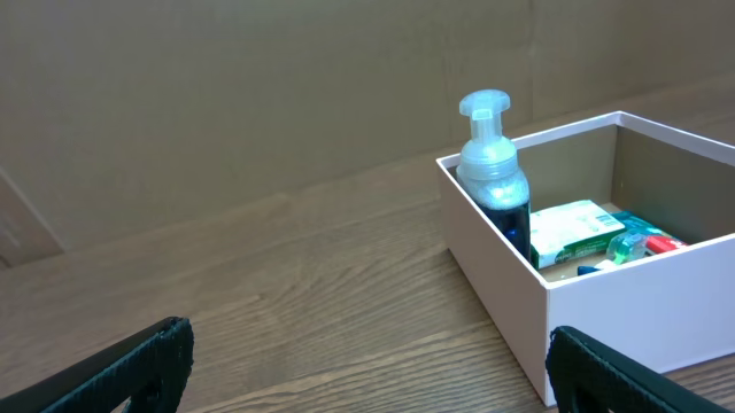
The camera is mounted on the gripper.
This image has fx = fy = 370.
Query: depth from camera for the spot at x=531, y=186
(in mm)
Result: about 369 mm
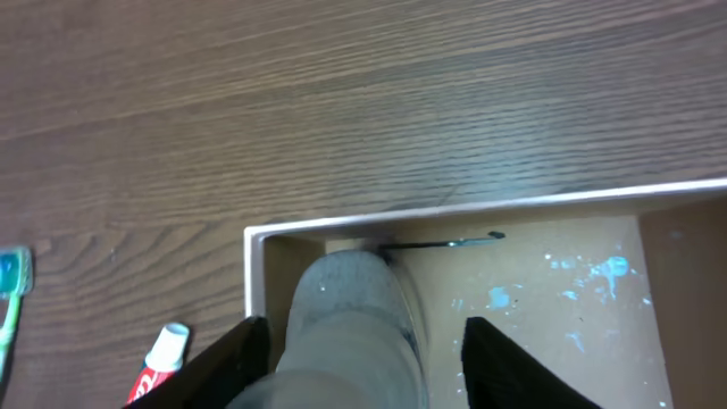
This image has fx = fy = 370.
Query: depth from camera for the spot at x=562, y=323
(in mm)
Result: about 204 mm
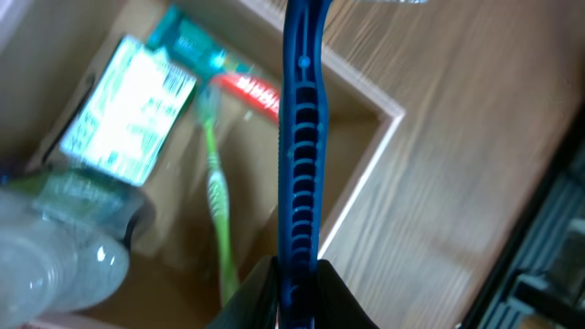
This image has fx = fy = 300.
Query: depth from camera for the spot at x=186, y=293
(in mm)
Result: about 226 mm
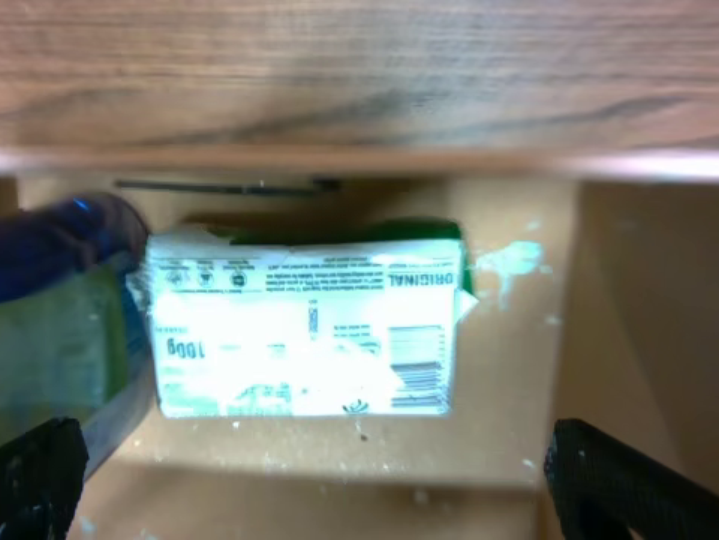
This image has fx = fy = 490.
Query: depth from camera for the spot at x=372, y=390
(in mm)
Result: about 145 mm
